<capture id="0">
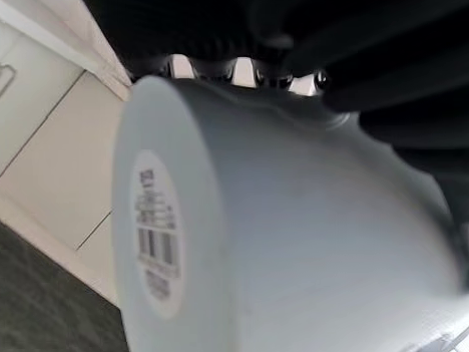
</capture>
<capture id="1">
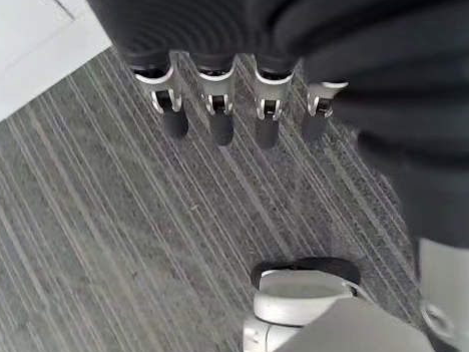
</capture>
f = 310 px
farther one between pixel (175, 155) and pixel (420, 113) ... Pixel (175, 155).
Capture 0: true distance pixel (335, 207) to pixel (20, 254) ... 153.0 cm.
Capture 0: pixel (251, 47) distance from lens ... 8.1 cm.
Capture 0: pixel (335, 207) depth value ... 6.9 cm.
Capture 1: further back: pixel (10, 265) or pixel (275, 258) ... Pixel (10, 265).
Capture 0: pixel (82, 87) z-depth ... 135.0 cm.
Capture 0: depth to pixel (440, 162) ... 6.2 cm.
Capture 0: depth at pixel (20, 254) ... 129.9 cm.
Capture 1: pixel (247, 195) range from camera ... 61.2 cm.
